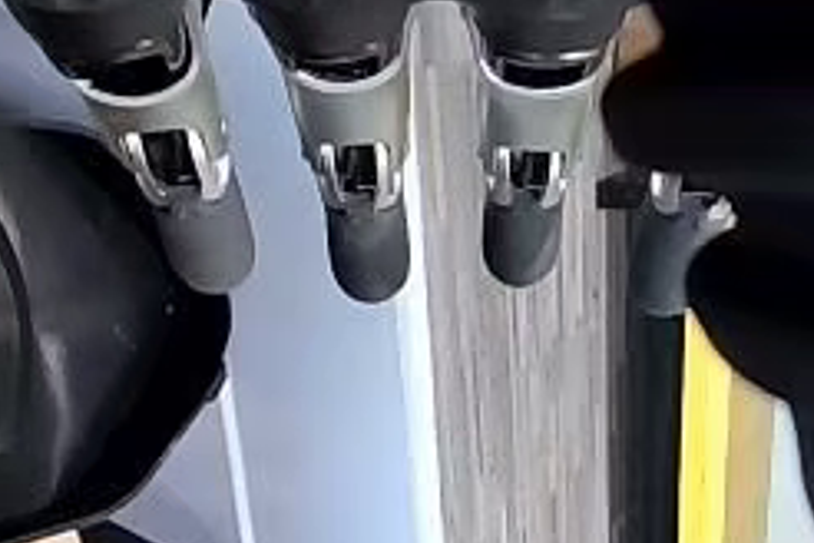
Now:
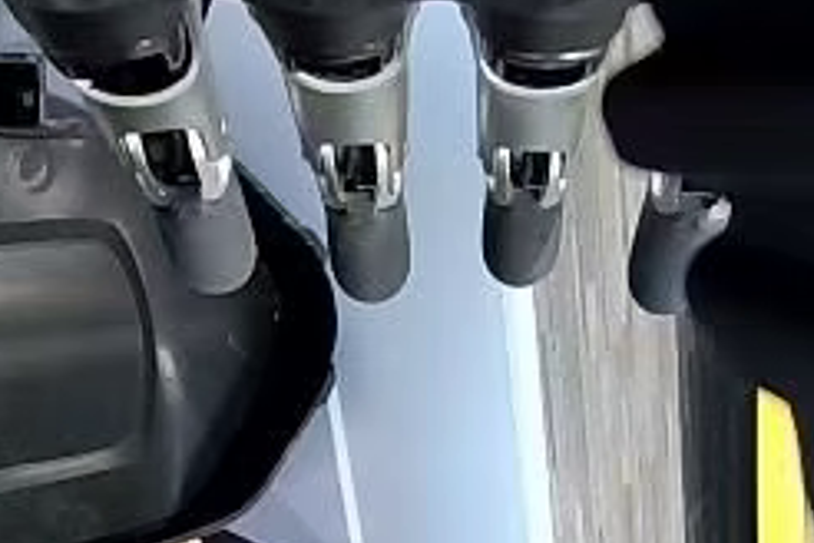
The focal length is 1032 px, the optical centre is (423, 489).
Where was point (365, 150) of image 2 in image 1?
on the gripper
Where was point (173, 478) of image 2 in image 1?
[49, 469]
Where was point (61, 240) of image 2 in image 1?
out of view
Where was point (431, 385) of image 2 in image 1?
[323, 386]
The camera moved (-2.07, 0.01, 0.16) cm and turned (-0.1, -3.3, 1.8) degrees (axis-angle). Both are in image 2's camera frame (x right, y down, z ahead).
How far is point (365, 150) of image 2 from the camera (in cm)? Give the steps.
Match in image 1: it moves with the camera, so can't triangulate
Estimated depth ≈ 15.4 cm
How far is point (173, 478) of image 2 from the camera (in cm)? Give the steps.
Match in image 1: (49, 469)
Lens distortion: small
With the camera's turn undone = (49, 469) rotated by (0.1, 3.3, -1.8) degrees = (114, 478)
Disparity in x = 114 - 173 = -59 px
Pixels from centre = 114 - 423 = -309 px
Depth = (focal length × move right - pixels from centre × move ahead) / disparity = (1032 × (-2.07) - (-309) × 0.16) / (-59) = (-2136.24 - (-49.44)) / (-59) = -2086.8 / (-59) = 35.4 cm
